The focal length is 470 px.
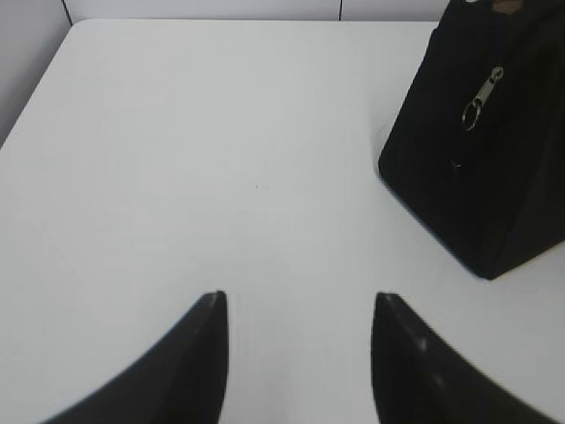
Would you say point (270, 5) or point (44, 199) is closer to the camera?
point (44, 199)

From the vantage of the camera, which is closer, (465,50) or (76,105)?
(465,50)

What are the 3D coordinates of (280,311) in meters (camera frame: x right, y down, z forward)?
(-0.001, 0.076, 0.366)

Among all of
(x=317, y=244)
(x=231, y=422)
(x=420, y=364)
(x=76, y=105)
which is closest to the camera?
(x=420, y=364)

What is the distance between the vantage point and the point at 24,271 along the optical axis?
388 millimetres

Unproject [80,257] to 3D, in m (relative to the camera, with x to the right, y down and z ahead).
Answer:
(-0.165, 0.037, 0.397)

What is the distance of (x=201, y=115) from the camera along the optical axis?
0.531m

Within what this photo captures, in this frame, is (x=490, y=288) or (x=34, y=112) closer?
(x=490, y=288)

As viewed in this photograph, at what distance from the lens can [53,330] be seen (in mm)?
354

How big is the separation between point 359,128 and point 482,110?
0.676ft

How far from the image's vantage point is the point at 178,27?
0.666 metres

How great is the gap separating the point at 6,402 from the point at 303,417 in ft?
0.639

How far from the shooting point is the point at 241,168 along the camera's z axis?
1.558 feet

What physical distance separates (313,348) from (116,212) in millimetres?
214

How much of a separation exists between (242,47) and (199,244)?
33.6cm

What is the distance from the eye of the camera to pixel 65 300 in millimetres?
371

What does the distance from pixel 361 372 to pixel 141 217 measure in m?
0.229

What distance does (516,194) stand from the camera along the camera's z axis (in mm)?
328

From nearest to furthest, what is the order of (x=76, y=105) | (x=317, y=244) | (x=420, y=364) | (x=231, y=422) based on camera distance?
(x=420, y=364), (x=231, y=422), (x=317, y=244), (x=76, y=105)

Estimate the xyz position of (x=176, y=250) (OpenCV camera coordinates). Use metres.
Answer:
(-0.089, 0.033, 0.404)

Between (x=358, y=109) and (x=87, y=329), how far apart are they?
1.188ft

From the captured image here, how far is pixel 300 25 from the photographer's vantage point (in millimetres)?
678

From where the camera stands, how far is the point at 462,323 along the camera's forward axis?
0.363 meters
